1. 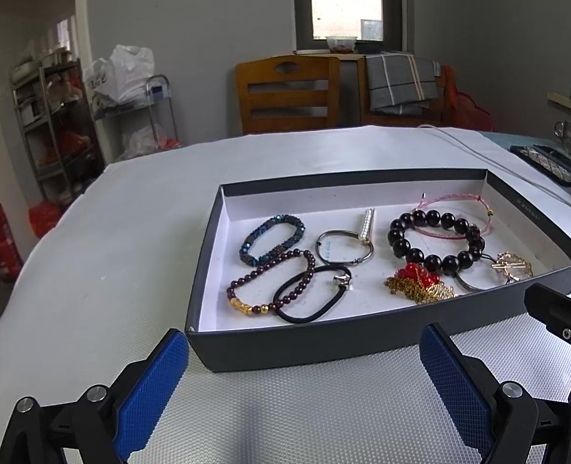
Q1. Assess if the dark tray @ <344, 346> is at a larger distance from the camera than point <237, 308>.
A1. no

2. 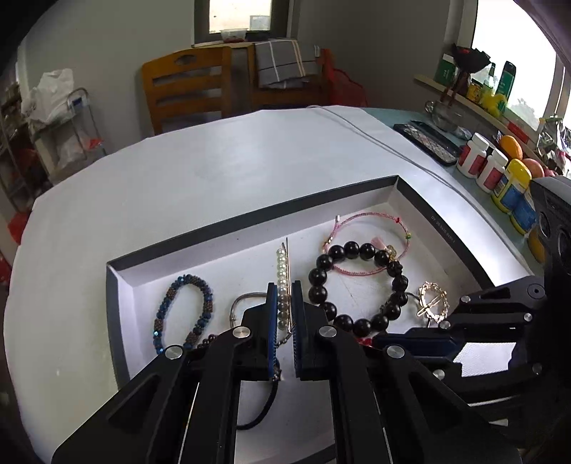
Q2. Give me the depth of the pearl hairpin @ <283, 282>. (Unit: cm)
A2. 14.0

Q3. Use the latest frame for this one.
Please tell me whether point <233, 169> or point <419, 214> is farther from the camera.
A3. point <233, 169>

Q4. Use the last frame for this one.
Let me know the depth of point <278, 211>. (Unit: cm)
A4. 17.6

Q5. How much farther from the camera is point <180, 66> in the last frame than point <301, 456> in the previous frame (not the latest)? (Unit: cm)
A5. 55.5

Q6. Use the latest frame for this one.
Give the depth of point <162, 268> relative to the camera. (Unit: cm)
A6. 15.8

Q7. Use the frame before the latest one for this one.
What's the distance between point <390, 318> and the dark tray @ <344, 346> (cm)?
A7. 3.0

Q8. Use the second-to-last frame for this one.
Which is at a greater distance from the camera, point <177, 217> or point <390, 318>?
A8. point <177, 217>

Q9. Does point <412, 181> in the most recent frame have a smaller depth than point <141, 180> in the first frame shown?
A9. yes

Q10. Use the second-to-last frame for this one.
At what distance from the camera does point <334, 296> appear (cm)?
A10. 19.4

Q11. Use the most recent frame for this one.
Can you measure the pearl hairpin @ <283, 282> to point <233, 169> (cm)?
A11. 18.3

